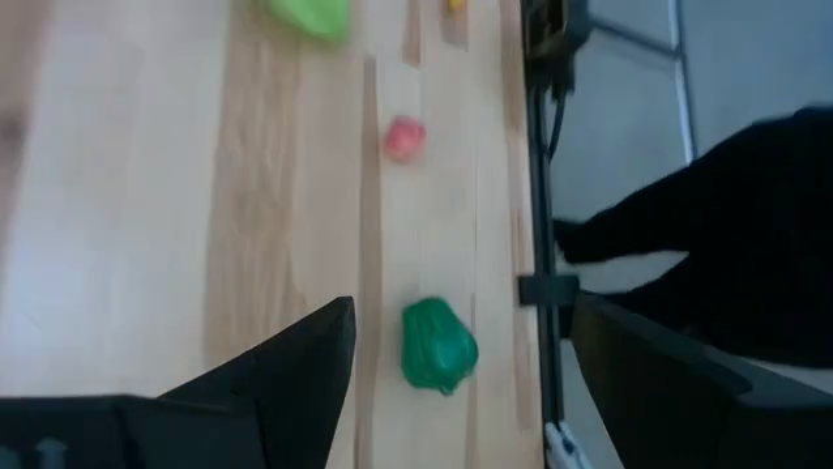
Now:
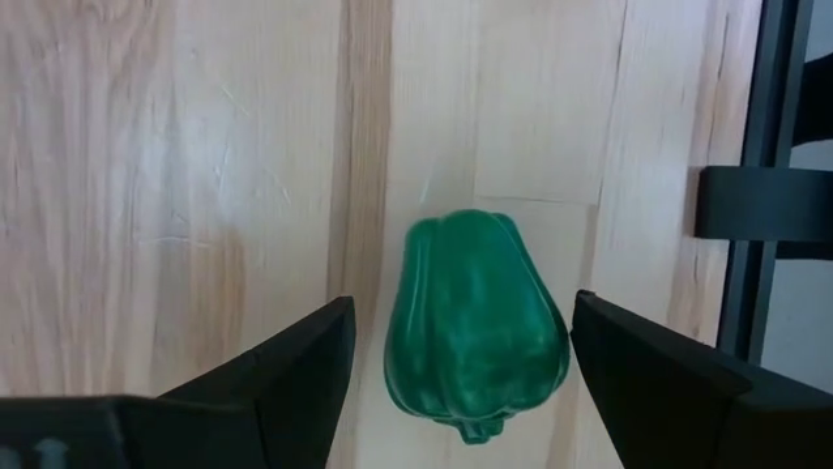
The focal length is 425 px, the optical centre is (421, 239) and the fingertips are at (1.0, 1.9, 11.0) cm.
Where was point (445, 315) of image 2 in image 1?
[428, 339]
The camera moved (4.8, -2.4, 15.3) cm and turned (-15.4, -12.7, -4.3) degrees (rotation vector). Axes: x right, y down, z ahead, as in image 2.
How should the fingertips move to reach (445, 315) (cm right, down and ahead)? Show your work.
Same point in image 1: (428, 339)
Lens distortion: small
Corrected for the turn = (428, 339) rotated by (15.4, 12.7, 4.3) degrees = (520, 228)
Parallax in y = 228 − 315 = -87 px
Pixels from centre = 228 − 239 = -11 px
Depth = (focal length × move down − pixels from centre × move ahead) / parallax = (425 × (-2.4) − (-11) × 15.3) / (-87) = (-1020 − (-168.3)) / (-87) = -851.7 / (-87) = 9.8 cm
Right of the camera = (x − centre x) × depth / focal length = (445 − 421) × 9.8 / 425 = 0.6 cm
Down from the camera = (y − centre y) × depth / focal length = (315 − 239) × 9.8 / 425 = 1.8 cm
From the fingertips = (right, down, depth) − fingertips = (0.6, 1.8, 9.8) − (1.0, 1.9, 11.0) = (-0.4, -0.1, -1.2) cm
Is that point where the fingertips would close? yes
